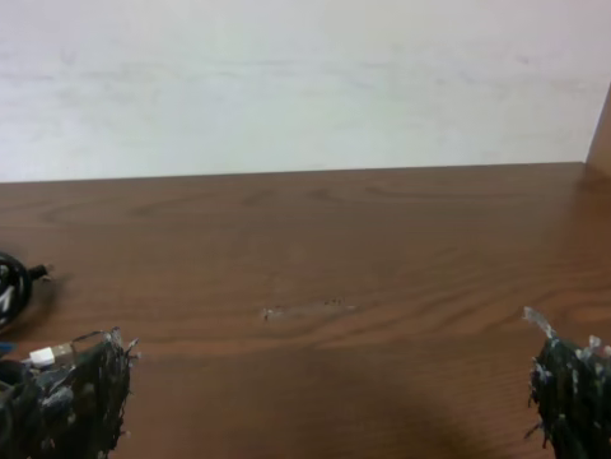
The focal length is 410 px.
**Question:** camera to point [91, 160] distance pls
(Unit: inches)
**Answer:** 23.1 inches

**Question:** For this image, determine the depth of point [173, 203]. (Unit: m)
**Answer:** 0.536 meters

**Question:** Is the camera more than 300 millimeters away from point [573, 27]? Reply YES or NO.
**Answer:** YES

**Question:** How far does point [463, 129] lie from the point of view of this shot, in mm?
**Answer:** 622 millimeters

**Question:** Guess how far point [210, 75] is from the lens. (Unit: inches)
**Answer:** 21.5 inches

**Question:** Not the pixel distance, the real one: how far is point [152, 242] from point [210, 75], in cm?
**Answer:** 23.8 centimeters

